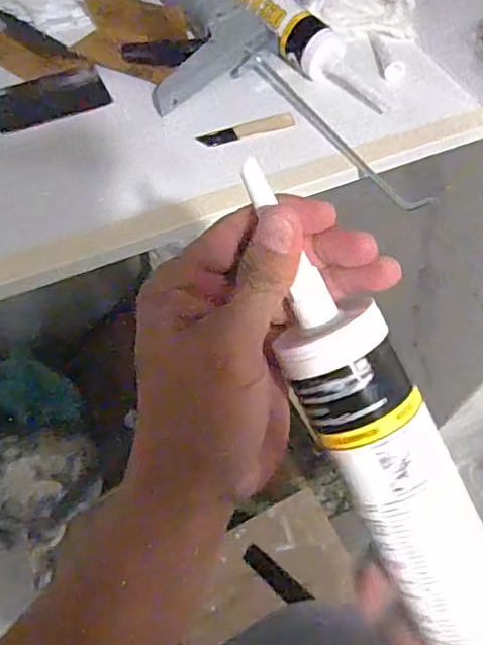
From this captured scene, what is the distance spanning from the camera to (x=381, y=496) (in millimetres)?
247

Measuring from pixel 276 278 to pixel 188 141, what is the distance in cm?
37.7

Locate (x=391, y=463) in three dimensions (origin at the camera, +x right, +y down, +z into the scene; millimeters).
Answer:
(62, 58, 242)

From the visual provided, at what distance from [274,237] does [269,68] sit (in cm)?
43.7

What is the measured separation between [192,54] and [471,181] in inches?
14.63

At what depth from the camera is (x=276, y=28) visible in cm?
60.8

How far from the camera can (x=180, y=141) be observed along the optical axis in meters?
0.567

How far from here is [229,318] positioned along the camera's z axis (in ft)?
0.770

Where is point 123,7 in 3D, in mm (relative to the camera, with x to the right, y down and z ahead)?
(-122, -327, 596)

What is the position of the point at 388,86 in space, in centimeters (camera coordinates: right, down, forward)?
(15.5, -24.9, 61.3)

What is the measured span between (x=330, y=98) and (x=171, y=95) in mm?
164

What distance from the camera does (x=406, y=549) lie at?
254 millimetres

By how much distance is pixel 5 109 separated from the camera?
573mm

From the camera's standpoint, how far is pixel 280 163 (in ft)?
1.905

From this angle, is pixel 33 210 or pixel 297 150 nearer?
pixel 33 210

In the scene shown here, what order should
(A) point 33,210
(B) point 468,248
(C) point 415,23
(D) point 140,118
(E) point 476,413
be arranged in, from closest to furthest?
(A) point 33,210 → (D) point 140,118 → (C) point 415,23 → (B) point 468,248 → (E) point 476,413

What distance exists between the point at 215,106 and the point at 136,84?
0.296ft

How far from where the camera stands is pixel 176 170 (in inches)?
21.77

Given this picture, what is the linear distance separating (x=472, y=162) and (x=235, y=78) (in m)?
0.313

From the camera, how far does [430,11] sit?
2.086 ft

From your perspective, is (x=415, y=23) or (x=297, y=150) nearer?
(x=297, y=150)

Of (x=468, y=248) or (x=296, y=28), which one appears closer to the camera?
(x=296, y=28)

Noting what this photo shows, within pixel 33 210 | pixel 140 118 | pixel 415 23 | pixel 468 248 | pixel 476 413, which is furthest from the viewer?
pixel 476 413
